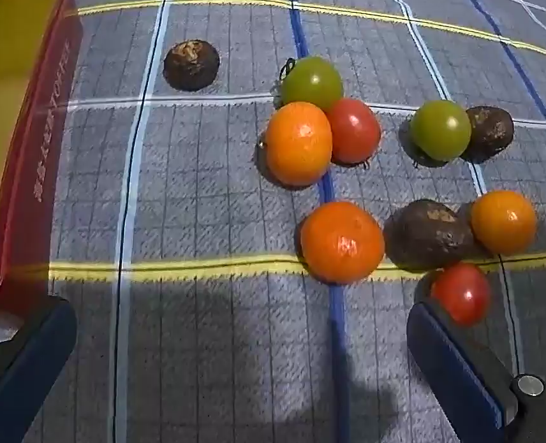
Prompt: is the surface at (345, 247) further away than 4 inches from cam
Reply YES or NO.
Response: YES.

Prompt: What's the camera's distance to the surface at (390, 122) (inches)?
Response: 9.3 inches.

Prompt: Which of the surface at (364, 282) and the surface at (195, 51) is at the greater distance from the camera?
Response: The surface at (195, 51).

